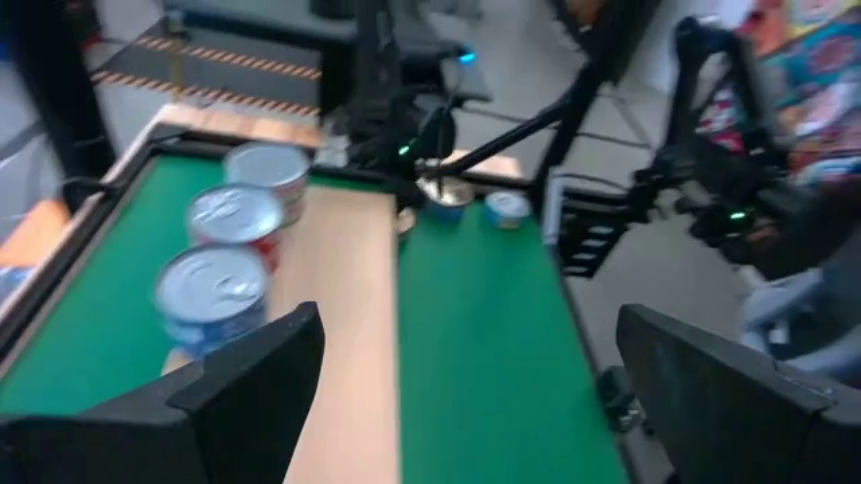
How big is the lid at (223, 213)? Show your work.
Actual span ≈ 8.3 cm
Edges: (189, 213), (281, 213)
Span in pixels = 281 − 189 = 92 px
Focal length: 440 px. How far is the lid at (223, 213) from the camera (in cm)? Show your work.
Distance from the camera = focal length × actual span ÷ span in pixels = 440 × 8.3 ÷ 92 = 39.7 cm
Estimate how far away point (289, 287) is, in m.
0.445
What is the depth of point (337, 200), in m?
0.557
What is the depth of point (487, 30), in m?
4.142
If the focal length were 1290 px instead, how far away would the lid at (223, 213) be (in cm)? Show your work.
Distance from the camera = focal length × actual span ÷ span in pixels = 1290 × 8.3 ÷ 92 = 116.4 cm
